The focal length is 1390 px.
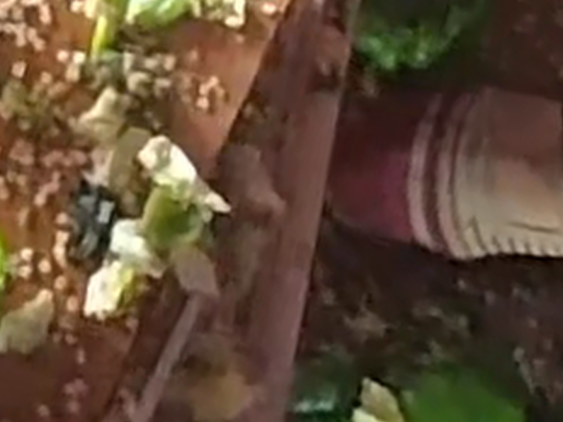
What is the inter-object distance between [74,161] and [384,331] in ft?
1.06

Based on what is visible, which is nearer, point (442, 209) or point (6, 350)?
point (6, 350)

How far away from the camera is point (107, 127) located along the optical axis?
46.5 centimetres

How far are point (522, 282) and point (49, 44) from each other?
36.4 centimetres

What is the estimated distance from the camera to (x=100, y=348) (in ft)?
1.48

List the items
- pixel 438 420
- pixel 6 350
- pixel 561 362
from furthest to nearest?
pixel 561 362
pixel 438 420
pixel 6 350

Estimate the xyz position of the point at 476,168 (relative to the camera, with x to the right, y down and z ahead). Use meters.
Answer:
(0.100, -0.022, 0.726)

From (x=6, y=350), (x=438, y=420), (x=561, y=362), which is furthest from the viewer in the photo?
(x=561, y=362)

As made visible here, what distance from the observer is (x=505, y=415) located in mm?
692

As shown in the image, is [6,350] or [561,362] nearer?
[6,350]

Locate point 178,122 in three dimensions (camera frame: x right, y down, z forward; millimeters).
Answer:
(-35, -30, 472)

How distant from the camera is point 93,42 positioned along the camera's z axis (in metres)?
0.47

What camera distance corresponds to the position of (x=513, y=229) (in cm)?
73.1

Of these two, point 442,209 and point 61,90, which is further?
point 442,209

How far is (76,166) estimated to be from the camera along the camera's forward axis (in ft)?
1.52

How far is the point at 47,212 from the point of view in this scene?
46.0 centimetres

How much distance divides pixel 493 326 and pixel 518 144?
100mm

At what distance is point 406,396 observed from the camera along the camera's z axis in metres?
0.70

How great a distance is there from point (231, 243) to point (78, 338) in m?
0.07

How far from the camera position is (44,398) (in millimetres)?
442

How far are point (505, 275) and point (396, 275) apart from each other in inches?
2.28

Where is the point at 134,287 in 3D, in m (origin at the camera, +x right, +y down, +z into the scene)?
(-0.048, 0.025, 0.450)

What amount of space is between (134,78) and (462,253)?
0.32m
